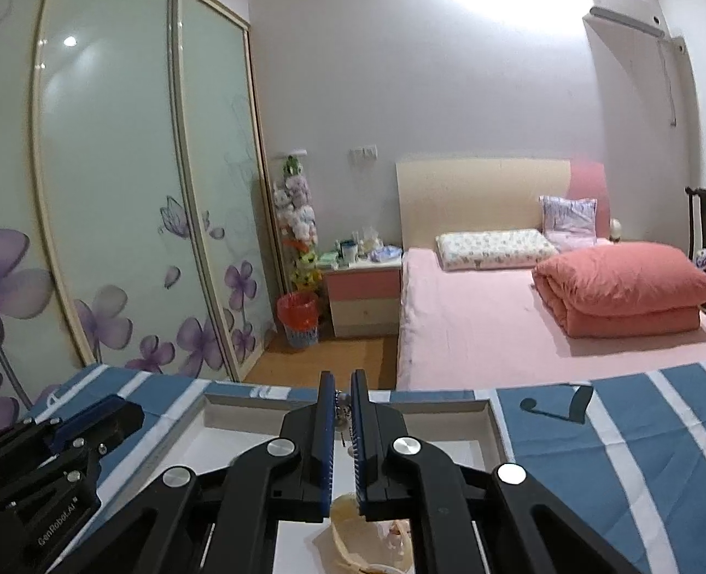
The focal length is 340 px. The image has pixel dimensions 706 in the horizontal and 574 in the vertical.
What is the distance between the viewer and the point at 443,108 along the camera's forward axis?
185.5 centimetres

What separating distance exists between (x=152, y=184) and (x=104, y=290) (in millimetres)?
496

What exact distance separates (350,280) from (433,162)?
35.04 inches

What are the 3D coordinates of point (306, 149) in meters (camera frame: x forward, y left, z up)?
(2.077, 0.300, 0.906)

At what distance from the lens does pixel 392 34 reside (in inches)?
68.29

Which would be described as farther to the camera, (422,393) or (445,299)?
(445,299)

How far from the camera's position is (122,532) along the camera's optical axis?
0.132 feet

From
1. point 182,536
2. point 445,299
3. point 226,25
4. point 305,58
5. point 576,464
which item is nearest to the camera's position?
point 182,536

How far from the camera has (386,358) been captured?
1796mm

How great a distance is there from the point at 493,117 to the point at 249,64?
165.8 centimetres

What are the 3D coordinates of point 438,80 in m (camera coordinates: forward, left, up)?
(1.797, -0.548, 1.301)

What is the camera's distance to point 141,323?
108.6 centimetres

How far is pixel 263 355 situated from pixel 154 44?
1.823 metres

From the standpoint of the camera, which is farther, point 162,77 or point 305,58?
point 305,58

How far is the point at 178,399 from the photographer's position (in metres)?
0.404

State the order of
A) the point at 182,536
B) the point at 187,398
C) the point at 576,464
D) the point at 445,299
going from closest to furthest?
the point at 182,536 → the point at 576,464 → the point at 187,398 → the point at 445,299

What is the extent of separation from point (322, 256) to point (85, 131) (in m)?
1.570

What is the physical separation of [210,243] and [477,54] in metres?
1.979

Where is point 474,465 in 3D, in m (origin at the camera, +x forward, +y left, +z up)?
(0.261, -0.111, -0.160)

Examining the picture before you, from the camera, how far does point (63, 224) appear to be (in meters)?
0.731

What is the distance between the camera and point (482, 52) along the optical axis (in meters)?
1.674

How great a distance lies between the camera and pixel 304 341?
6.567ft
